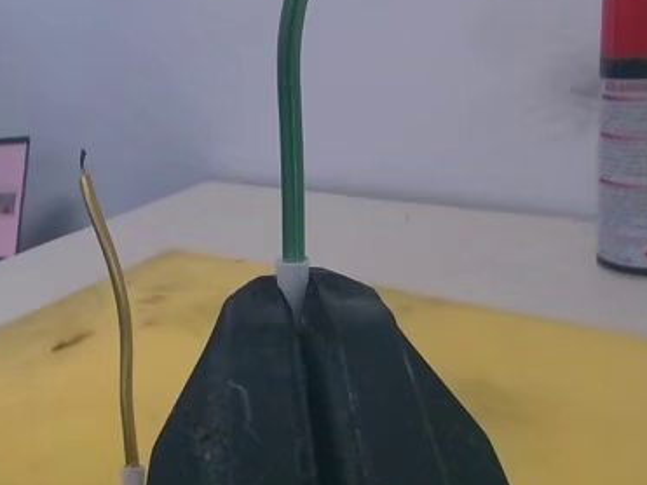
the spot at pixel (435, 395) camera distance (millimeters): 72
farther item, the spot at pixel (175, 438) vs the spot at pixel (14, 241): spot at pixel (14, 241)
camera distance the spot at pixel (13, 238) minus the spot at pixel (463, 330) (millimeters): 578
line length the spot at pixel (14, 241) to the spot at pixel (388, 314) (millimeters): 1008
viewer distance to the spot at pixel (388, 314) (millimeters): 83
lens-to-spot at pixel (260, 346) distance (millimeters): 75
